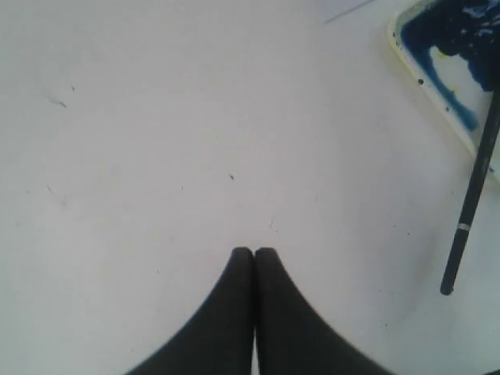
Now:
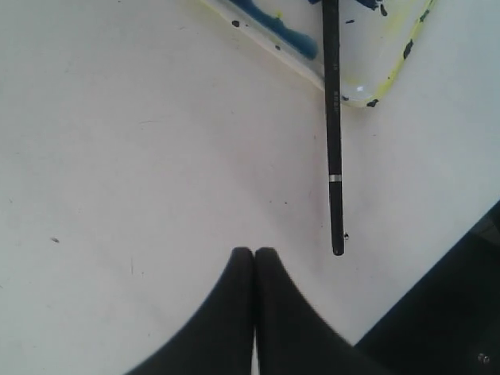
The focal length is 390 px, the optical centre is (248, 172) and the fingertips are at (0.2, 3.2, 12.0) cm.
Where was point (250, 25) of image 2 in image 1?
[431, 87]
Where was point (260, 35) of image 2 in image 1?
[436, 96]
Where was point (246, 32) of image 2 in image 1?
[427, 90]
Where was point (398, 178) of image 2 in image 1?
out of view
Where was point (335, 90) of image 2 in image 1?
[485, 158]
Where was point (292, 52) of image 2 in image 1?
[457, 118]
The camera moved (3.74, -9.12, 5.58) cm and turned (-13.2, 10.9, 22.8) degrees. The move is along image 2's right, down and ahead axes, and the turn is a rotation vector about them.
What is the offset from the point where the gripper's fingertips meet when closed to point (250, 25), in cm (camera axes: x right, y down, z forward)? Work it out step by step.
Match in image 1: (431, 87)
Lens distortion: small
With the camera's turn undone = (431, 87) rotated by (13.2, -10.9, -22.8) degrees = (296, -58)
Disparity in y = -58 − 25 = -83 px
Pixels from centre = -58 − 172 = -230 px
Depth = (focal length × move down − pixels from centre × move ahead) / disparity = (390 × (-9.12) − (-230) × 5.58) / (-83) = (-3556.8 − (-1283.4)) / (-83) = -2273.4 / (-83) = 27.4 cm
Right of the camera ≈ 0.2 cm
Down from the camera ≈ -10.2 cm
From the fingertips = (right, down, depth) − fingertips = (0.2, -10.2, 27.4) − (0.2, 3.2, 12.0) = (0.0, -13.4, 15.4) cm
Would closing now pinch that exact spot? no
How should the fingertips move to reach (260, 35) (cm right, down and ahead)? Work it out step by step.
Match in image 1: (436, 96)
Lens distortion: small
With the camera's turn undone = (436, 96) rotated by (13.2, -10.9, -22.8) degrees = (304, -50)
Disparity in y = -50 − 35 = -85 px
Pixels from centre = -50 − 172 = -222 px
Depth = (focal length × move down − pixels from centre × move ahead) / disparity = (390 × (-9.12) − (-222) × 5.58) / (-85) = (-3556.8 − (-1238.76)) / (-85) = -2318.04 / (-85) = 27.3 cm
Right of the camera = (x − centre x) × depth / focal length = (260 − 248) × 27.3 / 390 = 0.8 cm
Down from the camera = (y − centre y) × depth / focal length = (35 − 172) × 27.3 / 390 = -9.6 cm
From the fingertips = (right, down, depth) − fingertips = (0.8, -9.6, 27.3) − (0.2, 3.2, 12.0) = (0.6, -12.8, 15.3) cm
Would closing now pinch that exact spot? no
